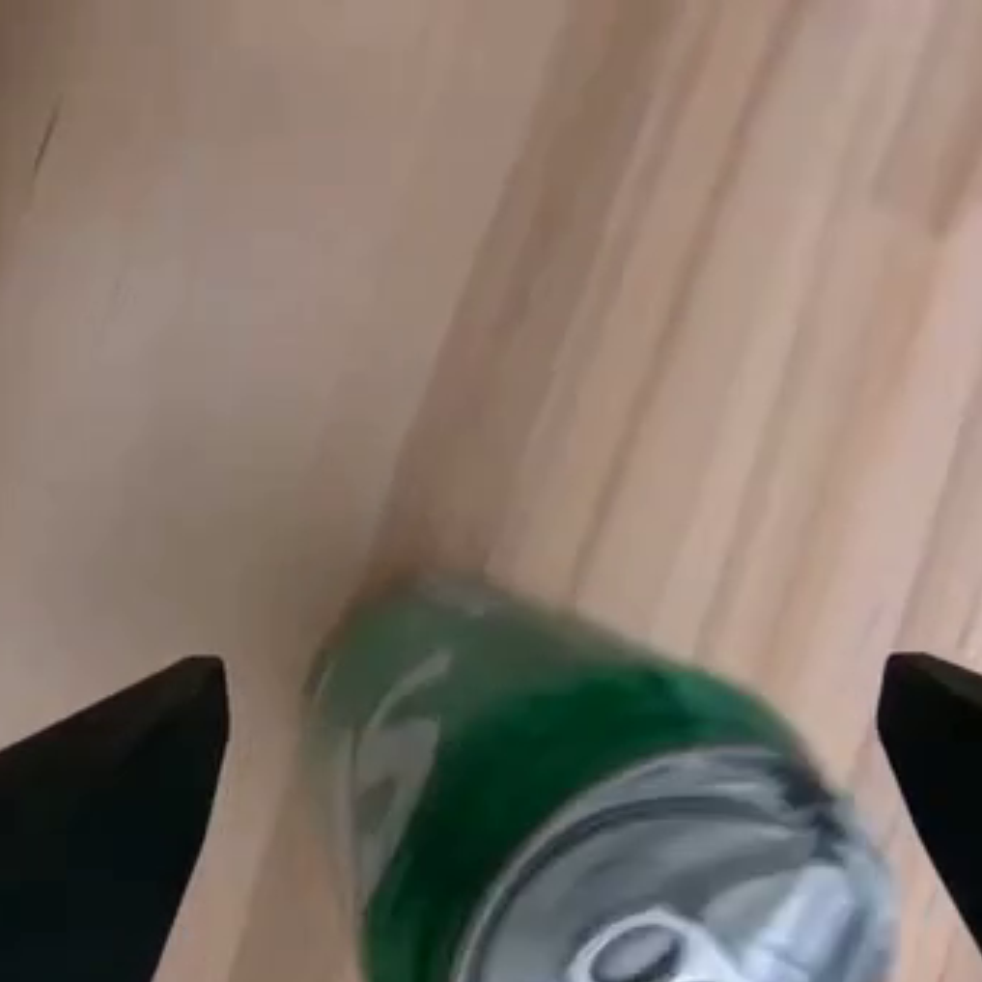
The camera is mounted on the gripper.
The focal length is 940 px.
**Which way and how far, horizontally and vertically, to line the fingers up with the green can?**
Right: 4 millimetres; down: 13 millimetres

